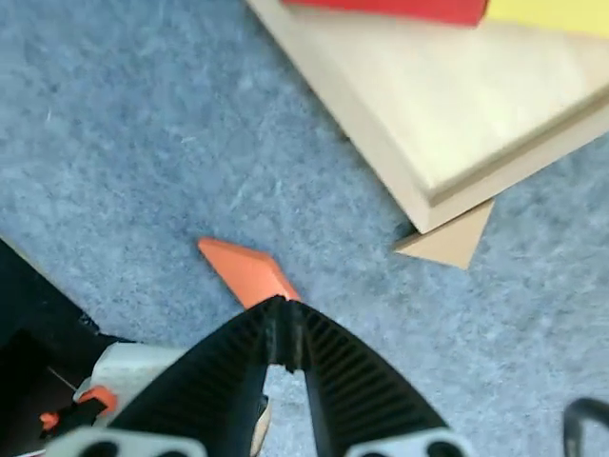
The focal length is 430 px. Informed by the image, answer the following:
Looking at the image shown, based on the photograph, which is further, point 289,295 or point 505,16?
point 289,295

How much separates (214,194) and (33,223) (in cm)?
9.5

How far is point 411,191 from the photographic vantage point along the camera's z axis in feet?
0.589

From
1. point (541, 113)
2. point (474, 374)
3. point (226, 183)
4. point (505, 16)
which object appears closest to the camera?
point (505, 16)

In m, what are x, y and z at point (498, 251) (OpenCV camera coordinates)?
(0.085, 0.011, 0.200)

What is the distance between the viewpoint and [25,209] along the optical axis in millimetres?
209

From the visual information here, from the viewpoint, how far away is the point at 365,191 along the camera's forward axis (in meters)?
0.191

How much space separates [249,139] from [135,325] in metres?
0.130

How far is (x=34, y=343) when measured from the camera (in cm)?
24.6

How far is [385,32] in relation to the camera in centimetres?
15.8

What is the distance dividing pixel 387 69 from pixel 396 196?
5.1cm

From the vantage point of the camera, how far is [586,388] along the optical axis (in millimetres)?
239

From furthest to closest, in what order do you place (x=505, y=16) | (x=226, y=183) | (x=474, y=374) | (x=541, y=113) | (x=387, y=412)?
(x=474, y=374)
(x=226, y=183)
(x=541, y=113)
(x=505, y=16)
(x=387, y=412)

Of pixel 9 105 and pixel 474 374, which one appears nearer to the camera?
pixel 9 105

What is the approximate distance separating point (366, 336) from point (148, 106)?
0.509 ft

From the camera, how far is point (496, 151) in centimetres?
17.6

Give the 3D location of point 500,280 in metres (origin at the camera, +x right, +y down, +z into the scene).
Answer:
(0.089, 0.025, 0.208)

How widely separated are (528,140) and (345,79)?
0.253 ft

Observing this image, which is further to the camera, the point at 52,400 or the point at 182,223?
the point at 52,400

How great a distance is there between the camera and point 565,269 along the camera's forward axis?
20.2 cm

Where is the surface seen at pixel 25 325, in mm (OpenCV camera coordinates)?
(-163, 54, 241)

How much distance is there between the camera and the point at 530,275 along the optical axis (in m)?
0.205

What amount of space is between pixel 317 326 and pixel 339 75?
9.9 cm
